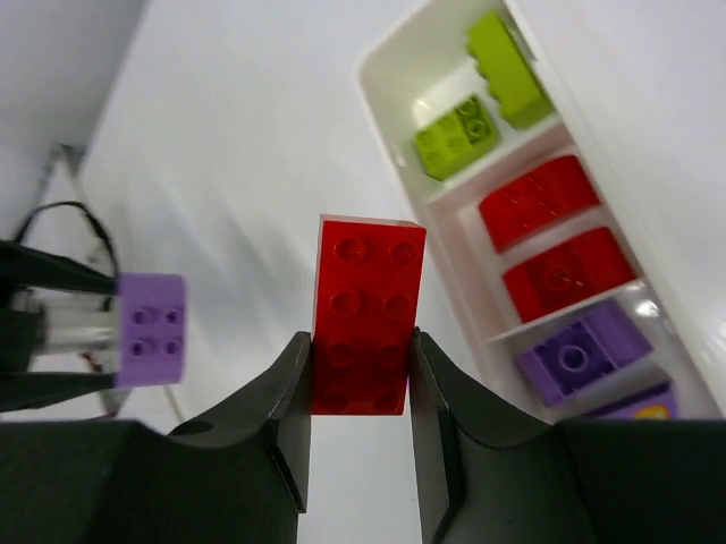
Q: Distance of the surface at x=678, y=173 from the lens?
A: 8.8 inches.
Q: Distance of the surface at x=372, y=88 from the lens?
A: 11.0 inches.
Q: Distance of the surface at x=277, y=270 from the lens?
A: 15.5 inches.
